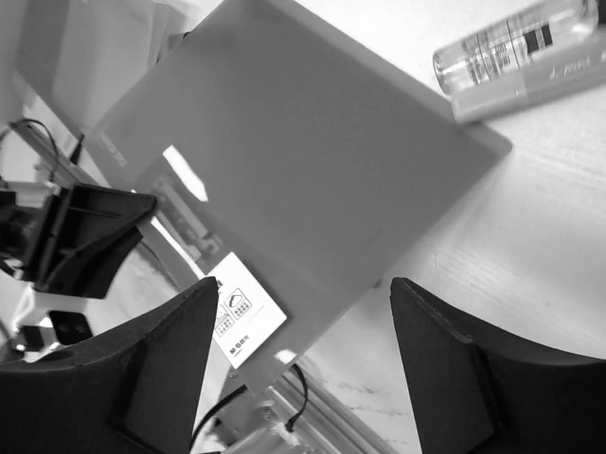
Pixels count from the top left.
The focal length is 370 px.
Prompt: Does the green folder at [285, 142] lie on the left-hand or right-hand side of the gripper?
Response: left

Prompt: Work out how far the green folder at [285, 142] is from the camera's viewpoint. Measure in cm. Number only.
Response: 29.2

